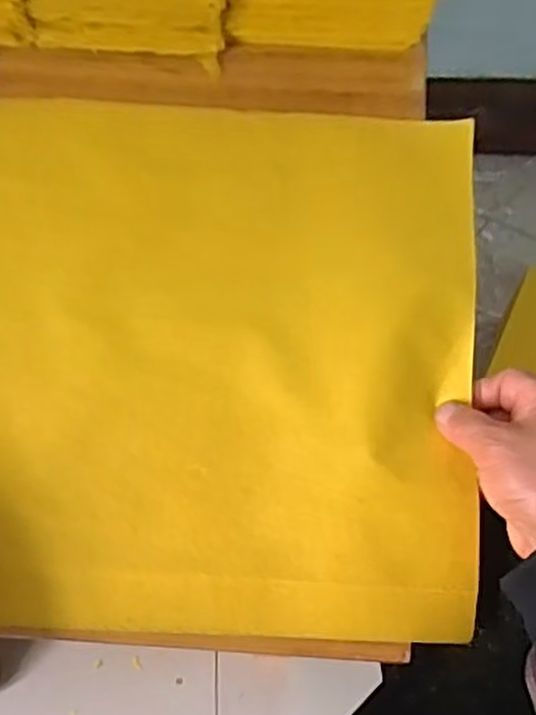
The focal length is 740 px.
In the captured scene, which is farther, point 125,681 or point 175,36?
point 125,681

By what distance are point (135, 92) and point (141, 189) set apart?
75mm

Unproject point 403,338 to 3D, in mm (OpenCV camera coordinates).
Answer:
(77, -6, 445)

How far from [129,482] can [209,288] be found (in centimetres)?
12.7

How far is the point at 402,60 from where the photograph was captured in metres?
0.55

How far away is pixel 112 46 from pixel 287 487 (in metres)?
0.32

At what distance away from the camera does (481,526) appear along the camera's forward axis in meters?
0.40

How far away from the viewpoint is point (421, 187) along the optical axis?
48.4cm

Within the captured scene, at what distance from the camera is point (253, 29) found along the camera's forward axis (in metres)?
0.54

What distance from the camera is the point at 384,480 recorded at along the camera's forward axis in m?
0.40

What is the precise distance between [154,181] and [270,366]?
13.7 centimetres

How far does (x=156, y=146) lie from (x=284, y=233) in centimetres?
9.8

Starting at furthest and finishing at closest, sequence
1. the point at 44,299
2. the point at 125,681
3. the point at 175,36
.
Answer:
the point at 125,681 → the point at 175,36 → the point at 44,299

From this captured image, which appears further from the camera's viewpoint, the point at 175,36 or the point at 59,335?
the point at 175,36

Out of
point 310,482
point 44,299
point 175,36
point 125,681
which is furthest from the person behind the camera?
point 125,681

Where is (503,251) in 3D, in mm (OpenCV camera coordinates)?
(302, -121, 1035)

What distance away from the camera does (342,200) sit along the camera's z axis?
0.48 m

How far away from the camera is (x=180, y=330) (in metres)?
0.45

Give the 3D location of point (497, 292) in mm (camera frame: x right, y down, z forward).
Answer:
(292, -70, 1012)

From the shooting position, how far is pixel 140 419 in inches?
16.62

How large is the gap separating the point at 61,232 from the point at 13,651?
0.54 m

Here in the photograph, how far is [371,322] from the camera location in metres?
0.45

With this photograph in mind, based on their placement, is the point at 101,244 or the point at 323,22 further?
the point at 323,22
